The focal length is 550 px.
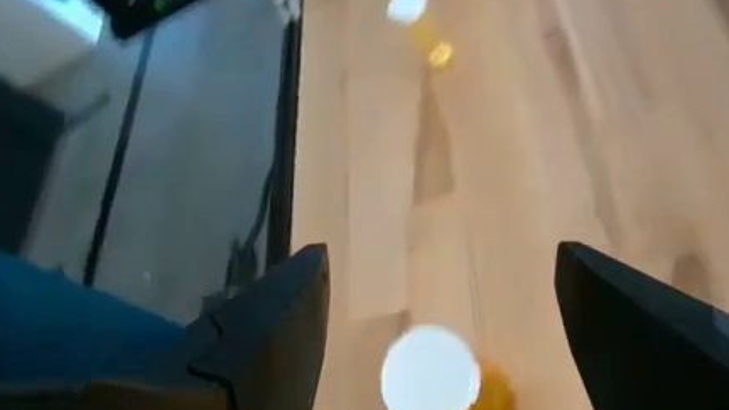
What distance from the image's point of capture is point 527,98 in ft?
1.161

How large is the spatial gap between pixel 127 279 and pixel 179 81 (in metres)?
0.807

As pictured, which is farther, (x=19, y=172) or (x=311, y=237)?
(x=19, y=172)

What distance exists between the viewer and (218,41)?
2149 mm

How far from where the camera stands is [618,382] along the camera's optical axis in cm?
8.1

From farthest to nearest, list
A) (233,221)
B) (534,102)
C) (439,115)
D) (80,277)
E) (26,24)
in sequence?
1. (26,24)
2. (80,277)
3. (233,221)
4. (439,115)
5. (534,102)

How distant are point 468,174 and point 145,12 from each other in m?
0.506

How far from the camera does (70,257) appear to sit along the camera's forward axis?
202.2 cm

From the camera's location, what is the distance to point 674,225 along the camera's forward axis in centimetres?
27.6

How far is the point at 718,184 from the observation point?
272 mm

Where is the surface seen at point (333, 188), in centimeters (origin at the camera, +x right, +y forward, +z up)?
(-2.2, 40.9, 1.3)

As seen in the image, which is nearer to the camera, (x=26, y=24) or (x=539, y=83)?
(x=539, y=83)

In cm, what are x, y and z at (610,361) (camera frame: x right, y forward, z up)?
(3.8, 8.3, -2.4)

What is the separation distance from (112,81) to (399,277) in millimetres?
2466

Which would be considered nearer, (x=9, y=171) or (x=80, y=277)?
(x=80, y=277)

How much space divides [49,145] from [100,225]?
2.132 ft

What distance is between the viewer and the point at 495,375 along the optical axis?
287mm

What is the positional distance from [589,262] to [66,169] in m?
2.568

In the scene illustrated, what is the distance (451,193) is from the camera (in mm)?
354

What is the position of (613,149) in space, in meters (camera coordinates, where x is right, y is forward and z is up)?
(0.146, 0.309, 0.033)

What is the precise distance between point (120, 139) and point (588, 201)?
7.228 ft

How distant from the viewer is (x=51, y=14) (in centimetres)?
249.1

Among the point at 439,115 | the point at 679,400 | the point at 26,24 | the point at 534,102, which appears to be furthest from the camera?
the point at 26,24
